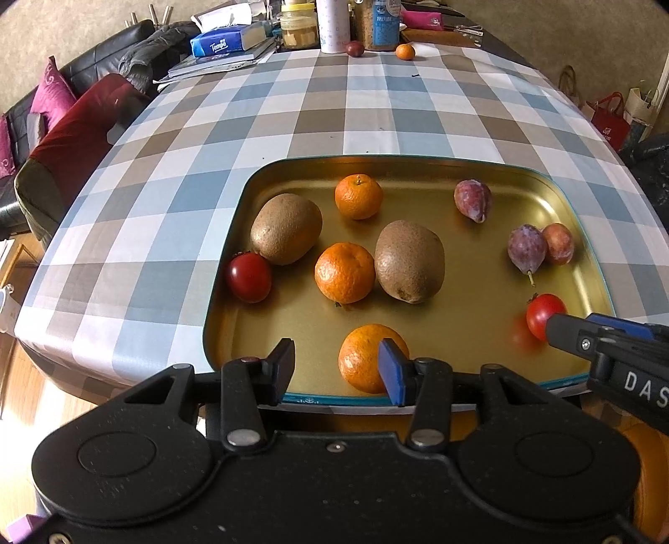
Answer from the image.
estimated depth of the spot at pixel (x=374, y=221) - 0.27 meters
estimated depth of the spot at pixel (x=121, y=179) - 0.36 meters
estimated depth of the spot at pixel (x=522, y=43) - 1.21 meters
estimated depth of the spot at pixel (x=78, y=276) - 0.27 meters
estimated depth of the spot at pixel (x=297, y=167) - 0.28 meters
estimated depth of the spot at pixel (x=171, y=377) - 0.08 meters
